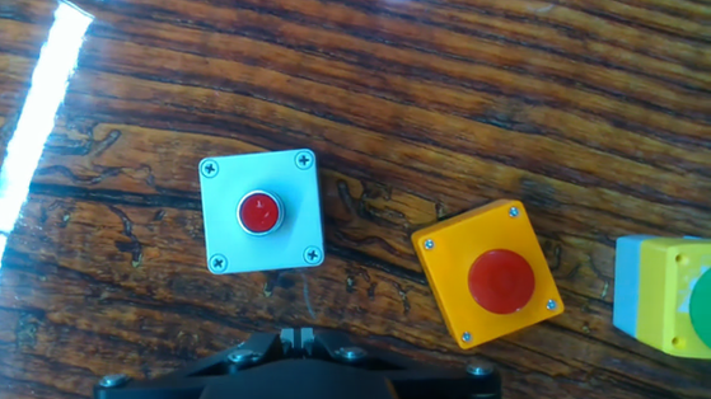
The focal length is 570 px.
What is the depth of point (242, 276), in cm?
44.4
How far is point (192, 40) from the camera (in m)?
0.444
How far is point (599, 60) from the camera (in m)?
0.433
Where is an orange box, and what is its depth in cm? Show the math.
Pixel: (495, 289)
Edge pixels: (464, 214), (510, 331)
Size in pixels = √((510 - 464)² + (331 - 214)²) = 126 px
Physical size ≈ 8.1 cm
Distance from the camera = focal length × physical size / size in pixels = 570 × 8.1 / 126 = 36.6 cm
